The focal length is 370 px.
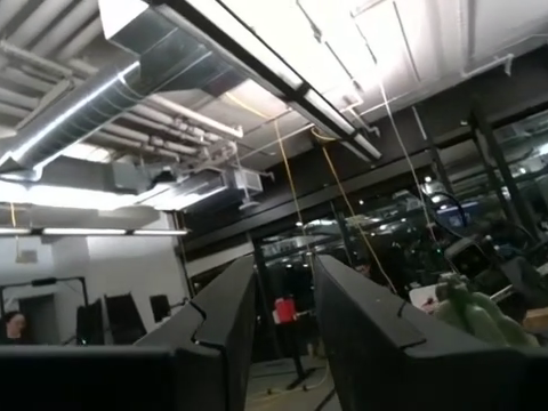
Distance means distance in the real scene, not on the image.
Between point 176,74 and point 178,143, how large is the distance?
197.5 centimetres

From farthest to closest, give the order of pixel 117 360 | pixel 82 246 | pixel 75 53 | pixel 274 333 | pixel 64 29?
pixel 274 333, pixel 82 246, pixel 75 53, pixel 64 29, pixel 117 360

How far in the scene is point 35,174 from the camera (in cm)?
309.6

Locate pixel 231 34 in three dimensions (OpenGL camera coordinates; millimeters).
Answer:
(-198, 781, -1685)

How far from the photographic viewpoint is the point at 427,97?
484.2 centimetres

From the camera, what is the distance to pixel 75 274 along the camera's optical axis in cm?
442.4

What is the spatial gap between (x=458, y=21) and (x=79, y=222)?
464.4 centimetres

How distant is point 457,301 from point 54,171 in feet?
12.831

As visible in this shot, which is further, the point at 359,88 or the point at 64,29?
the point at 359,88

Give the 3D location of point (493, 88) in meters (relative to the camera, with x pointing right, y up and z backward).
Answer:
(2.590, 1.383, -4.488)

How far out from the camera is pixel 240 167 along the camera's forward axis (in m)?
5.265

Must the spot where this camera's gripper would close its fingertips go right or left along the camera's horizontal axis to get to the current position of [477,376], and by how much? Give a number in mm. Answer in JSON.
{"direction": "right", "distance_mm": 18}

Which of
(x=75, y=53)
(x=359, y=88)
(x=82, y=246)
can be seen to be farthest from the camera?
(x=82, y=246)

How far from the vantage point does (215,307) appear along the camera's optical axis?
70 millimetres

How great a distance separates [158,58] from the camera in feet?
6.850

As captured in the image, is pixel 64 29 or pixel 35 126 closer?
pixel 64 29

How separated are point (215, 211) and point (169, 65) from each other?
3.644 meters

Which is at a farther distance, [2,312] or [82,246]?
[82,246]

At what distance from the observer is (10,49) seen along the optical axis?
7.358 ft

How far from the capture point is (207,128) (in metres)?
4.081

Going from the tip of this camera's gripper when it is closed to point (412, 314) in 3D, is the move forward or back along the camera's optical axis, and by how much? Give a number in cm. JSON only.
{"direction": "back", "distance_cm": 3.9}

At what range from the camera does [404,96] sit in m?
4.659

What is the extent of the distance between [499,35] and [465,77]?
2.280 ft

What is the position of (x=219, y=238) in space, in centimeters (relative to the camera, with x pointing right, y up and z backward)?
(-83.1, -49.4, -558.1)

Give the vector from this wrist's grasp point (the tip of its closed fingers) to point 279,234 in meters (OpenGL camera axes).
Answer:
(0.059, -0.393, -5.148)

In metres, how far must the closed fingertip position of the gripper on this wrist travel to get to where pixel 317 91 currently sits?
2.588

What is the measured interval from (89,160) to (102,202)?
53.5cm
